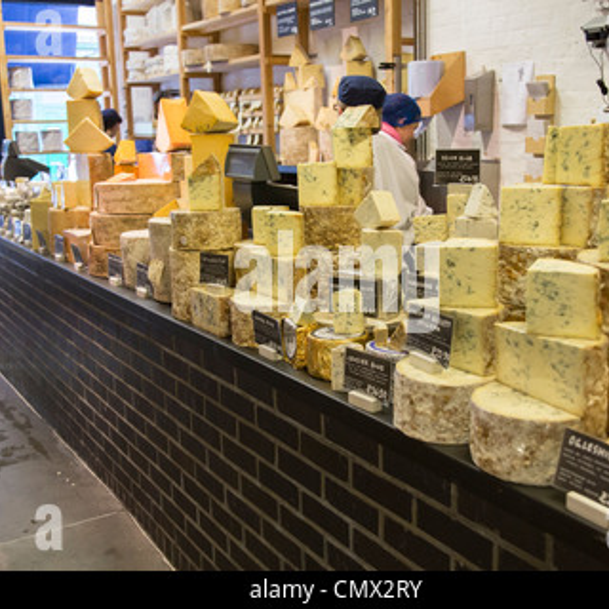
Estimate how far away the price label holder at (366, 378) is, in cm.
171.6
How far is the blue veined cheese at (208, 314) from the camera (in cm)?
241.2
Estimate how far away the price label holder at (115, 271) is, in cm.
324.4
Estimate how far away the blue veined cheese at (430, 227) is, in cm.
222.7
